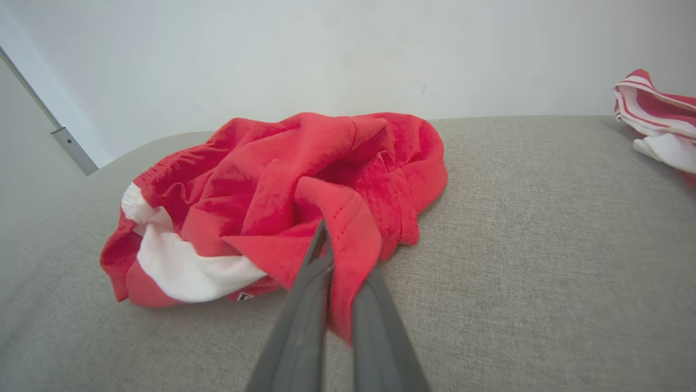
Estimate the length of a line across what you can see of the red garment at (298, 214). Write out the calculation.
Actual size ≈ 21.1 cm
Edge pixels: (130, 184), (417, 236)
Size in pixels = √((417 − 130)² + (236 − 184)²) = 292 px
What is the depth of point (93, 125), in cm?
85.1
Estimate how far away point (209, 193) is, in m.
0.167
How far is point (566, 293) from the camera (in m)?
0.138
